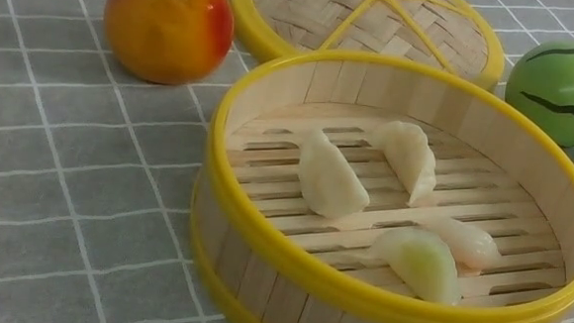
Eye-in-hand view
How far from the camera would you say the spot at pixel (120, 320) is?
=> 43.7 cm
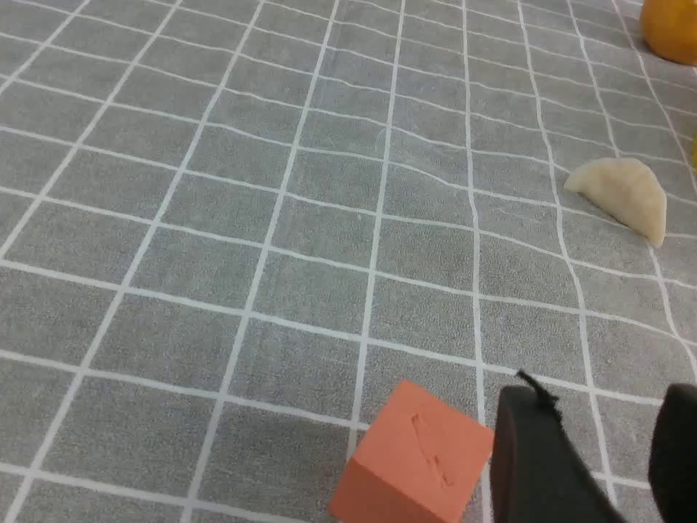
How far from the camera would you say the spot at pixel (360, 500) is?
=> 19.7 cm
